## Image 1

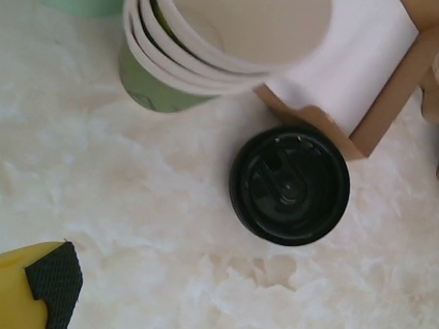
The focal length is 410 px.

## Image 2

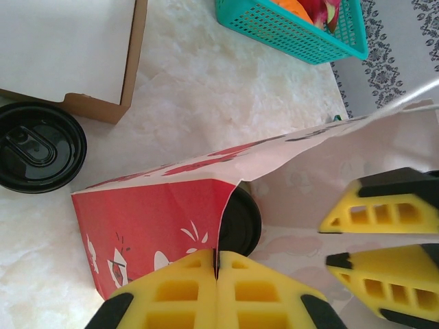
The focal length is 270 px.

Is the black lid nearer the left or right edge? left
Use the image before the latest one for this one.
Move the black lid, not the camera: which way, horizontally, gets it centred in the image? left
